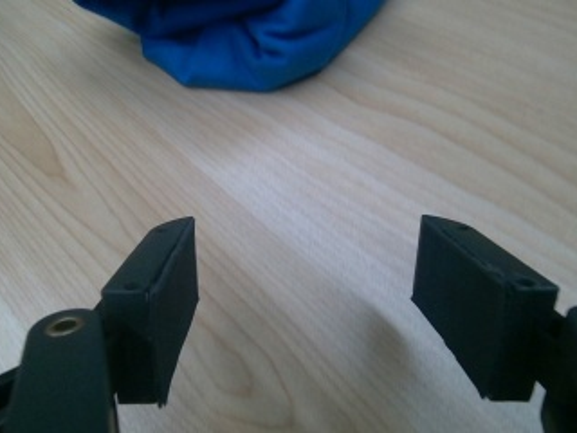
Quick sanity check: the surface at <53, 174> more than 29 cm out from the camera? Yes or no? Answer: no
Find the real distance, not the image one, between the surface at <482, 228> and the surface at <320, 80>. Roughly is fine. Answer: 9 cm
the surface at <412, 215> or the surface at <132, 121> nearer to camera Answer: the surface at <412, 215>
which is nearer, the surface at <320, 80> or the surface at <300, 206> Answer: the surface at <300, 206>
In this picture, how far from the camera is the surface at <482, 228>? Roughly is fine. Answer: 13 cm
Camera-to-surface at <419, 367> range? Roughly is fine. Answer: 11 cm
